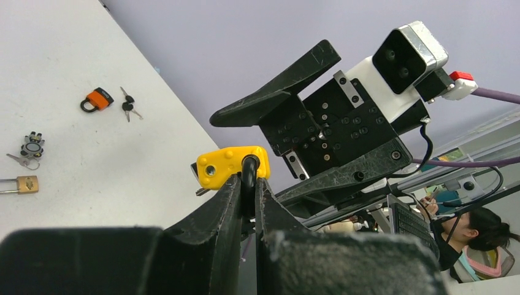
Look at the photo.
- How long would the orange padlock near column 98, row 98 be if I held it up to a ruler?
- It comes to about 7cm.
